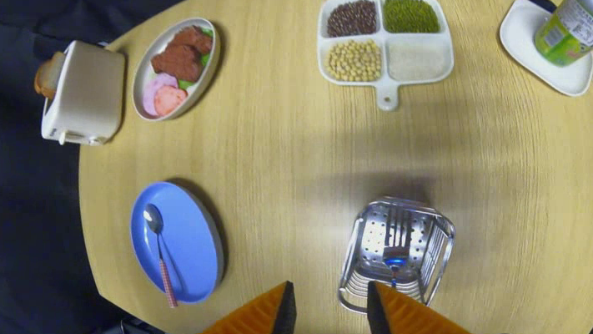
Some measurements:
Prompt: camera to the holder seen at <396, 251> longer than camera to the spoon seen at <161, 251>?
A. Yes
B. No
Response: B

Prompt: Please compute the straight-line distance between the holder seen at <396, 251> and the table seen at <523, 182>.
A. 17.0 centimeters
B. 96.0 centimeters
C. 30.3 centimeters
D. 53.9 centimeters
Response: A

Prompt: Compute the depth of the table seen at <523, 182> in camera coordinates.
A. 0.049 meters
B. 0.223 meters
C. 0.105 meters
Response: B

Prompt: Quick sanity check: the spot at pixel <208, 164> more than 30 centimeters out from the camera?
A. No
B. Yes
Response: B

